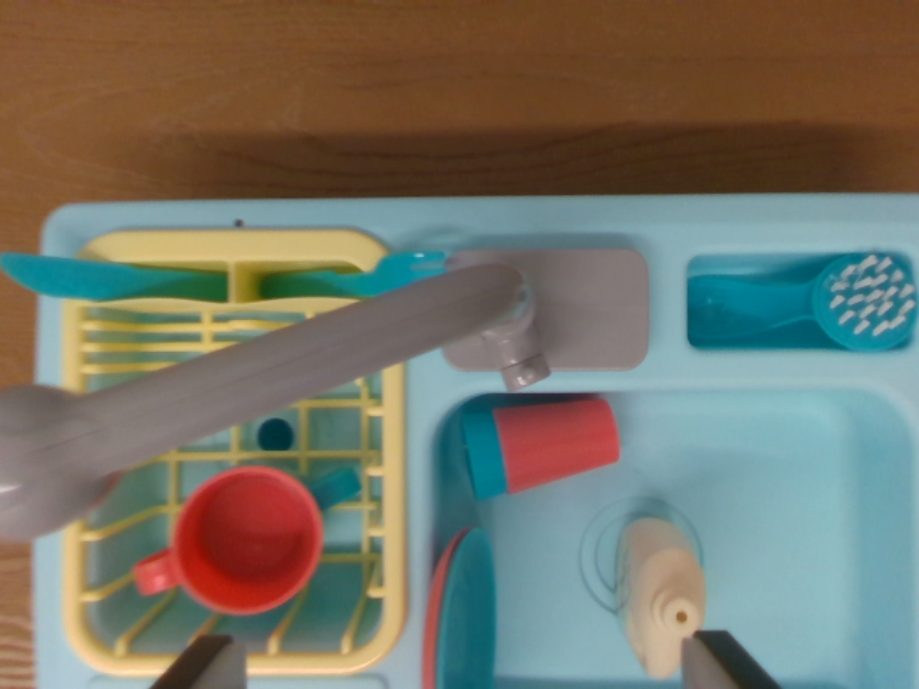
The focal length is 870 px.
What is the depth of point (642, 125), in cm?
46.6
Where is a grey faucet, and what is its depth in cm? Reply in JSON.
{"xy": [259, 376], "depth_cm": 19.1}
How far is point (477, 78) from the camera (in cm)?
47.0
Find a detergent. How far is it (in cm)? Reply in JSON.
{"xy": [661, 592], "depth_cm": 34.1}
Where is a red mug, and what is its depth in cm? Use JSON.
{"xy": [247, 541], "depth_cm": 39.3}
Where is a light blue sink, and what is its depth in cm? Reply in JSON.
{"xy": [804, 474], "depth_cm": 42.7}
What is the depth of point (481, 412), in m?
0.400
